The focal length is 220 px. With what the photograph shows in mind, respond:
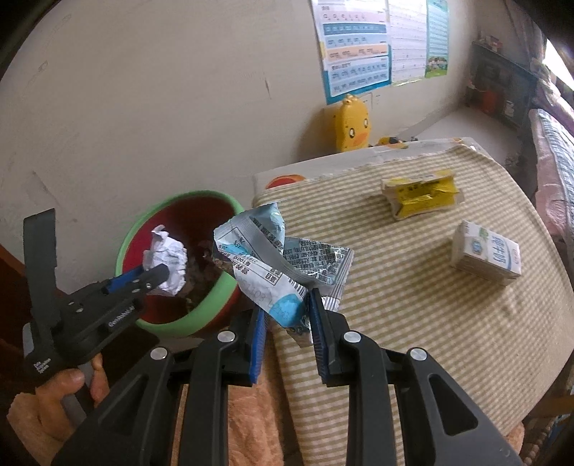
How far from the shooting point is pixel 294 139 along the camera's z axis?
64.0 cm

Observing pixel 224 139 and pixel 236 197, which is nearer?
pixel 224 139

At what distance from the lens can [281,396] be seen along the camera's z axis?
0.200 metres

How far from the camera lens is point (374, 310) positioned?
0.737 ft

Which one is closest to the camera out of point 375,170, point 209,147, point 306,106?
point 375,170

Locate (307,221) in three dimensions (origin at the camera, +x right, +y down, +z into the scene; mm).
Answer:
(29, -29, 304)

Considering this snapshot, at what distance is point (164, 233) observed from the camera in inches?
8.10

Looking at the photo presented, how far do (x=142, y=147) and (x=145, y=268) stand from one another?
1.156 ft

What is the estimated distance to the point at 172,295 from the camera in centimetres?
21.9

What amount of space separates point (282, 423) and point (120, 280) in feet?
0.767

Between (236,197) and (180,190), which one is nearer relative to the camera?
(180,190)

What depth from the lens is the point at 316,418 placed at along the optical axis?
17.1 cm

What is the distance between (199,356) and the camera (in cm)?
6.3

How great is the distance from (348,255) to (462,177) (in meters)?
0.355

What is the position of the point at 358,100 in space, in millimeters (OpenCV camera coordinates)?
(232, -464, 589)

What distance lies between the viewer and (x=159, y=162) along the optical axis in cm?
43.6

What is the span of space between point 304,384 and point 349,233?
19.3 cm

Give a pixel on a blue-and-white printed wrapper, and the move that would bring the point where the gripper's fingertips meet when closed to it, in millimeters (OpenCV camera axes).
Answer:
(280, 262), offset (-5, -26, -11)
